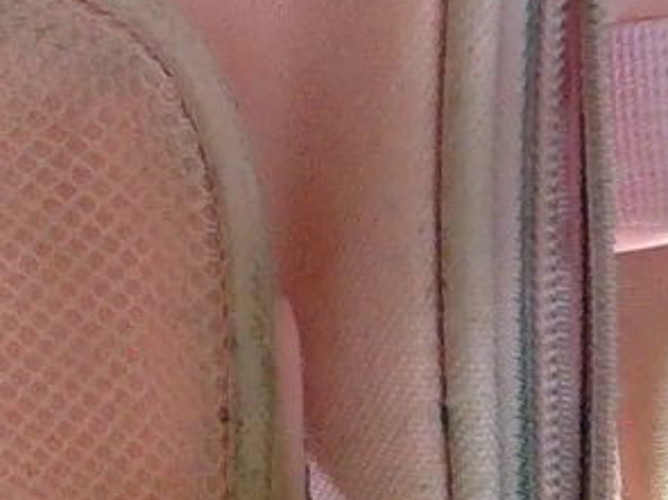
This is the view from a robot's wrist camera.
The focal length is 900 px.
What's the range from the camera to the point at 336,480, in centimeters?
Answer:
approximately 10.6 centimeters
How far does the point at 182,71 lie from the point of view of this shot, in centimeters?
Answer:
approximately 9.0 centimeters
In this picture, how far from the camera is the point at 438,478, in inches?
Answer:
approximately 3.9 inches
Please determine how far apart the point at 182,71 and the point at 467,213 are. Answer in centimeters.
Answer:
approximately 3.2 centimeters
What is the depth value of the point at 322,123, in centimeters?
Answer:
approximately 9.8 centimeters
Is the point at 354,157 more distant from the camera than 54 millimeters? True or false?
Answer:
true
